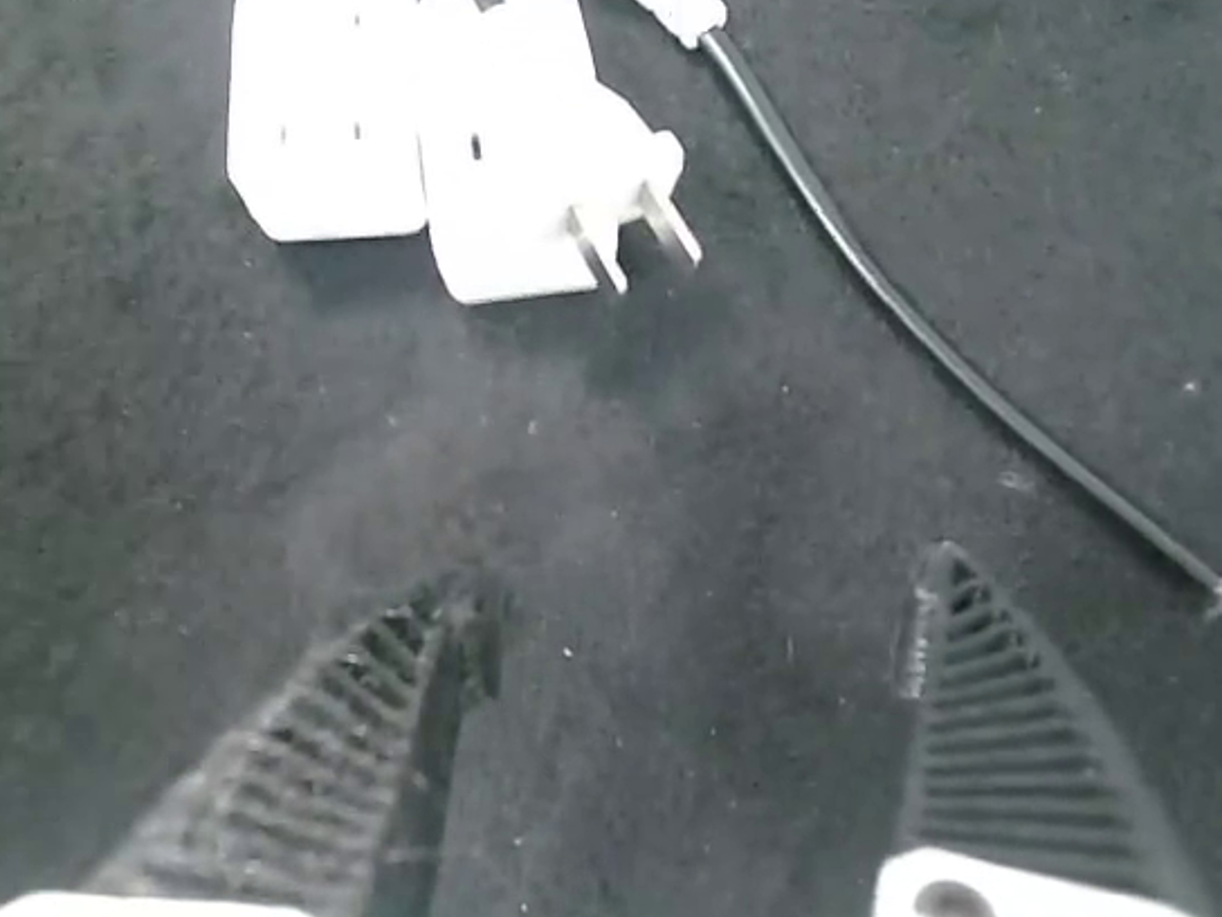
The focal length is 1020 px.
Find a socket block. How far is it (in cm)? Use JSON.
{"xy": [324, 88], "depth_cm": 16.6}
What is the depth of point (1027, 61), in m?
0.186
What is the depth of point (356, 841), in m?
0.088
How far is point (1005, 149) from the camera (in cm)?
18.3
